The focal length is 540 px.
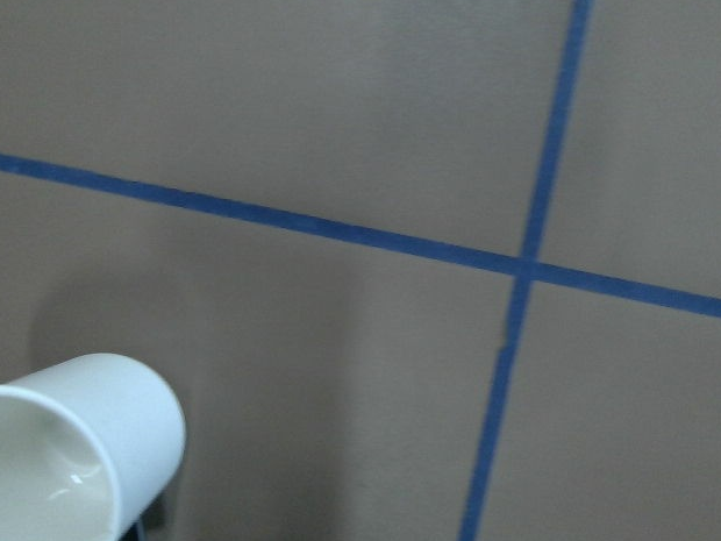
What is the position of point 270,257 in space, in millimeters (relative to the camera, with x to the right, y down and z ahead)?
(-50, -7, 298)

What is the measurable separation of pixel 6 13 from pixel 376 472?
32.9 cm

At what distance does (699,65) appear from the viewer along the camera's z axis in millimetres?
274

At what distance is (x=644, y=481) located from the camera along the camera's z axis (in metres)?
0.29

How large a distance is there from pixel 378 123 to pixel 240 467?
0.21 m

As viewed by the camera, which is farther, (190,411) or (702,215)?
(190,411)

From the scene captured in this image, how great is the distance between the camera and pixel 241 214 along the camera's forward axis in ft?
0.97

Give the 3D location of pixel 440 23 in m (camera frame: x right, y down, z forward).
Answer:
(0.042, -0.129, 0.282)

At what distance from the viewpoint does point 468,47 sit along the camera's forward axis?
0.28 meters

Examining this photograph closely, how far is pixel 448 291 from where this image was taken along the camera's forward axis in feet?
0.96

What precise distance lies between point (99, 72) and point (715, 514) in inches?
16.39

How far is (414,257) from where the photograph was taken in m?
0.29

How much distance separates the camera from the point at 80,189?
0.993ft

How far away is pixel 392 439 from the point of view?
301 millimetres

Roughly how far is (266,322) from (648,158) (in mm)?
222

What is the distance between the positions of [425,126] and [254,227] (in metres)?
0.11

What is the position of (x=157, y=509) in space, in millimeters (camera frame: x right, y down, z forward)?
(-119, 140, 315)

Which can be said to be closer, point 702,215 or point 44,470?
point 702,215

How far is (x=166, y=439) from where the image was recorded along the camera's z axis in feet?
0.92

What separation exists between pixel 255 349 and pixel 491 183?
0.521 ft
